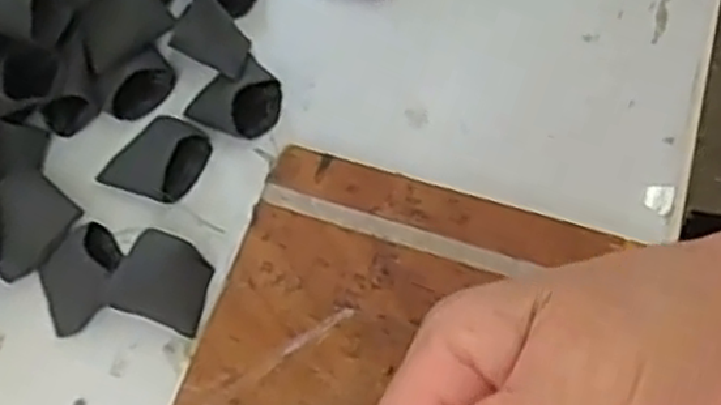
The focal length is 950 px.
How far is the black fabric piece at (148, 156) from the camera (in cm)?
43.1
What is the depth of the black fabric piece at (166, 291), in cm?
40.5
